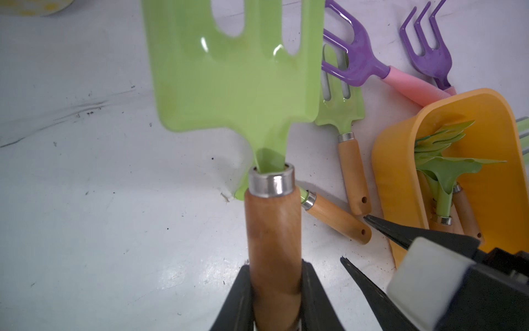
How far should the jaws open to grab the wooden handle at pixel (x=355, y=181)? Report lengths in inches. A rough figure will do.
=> Somewhere near 1 inch.
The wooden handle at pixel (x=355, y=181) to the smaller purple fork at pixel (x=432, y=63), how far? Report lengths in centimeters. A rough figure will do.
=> Straight line: 20 centimeters.
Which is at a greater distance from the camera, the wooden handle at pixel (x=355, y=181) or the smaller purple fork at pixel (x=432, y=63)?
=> My answer is the smaller purple fork.
